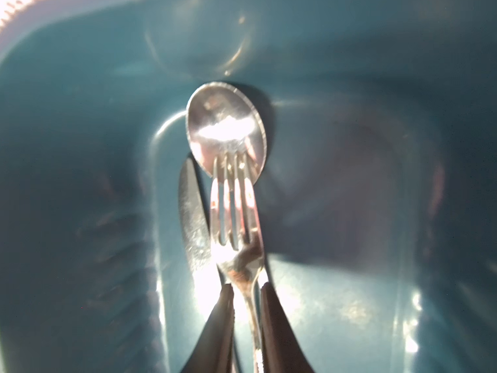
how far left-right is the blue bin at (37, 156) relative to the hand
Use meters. Left by 0.068 meters.
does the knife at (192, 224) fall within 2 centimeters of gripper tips No.
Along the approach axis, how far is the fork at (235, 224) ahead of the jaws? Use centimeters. Approx. 2.5 centimeters.
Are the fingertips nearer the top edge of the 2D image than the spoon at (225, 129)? No.
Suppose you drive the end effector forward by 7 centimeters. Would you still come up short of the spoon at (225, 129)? No.
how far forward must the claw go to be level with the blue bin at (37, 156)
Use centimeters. Approx. 0.6 centimeters.
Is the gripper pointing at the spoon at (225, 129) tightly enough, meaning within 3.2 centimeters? No.
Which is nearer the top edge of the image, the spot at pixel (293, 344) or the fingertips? The fingertips.
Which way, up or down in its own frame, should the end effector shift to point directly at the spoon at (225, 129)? Up.
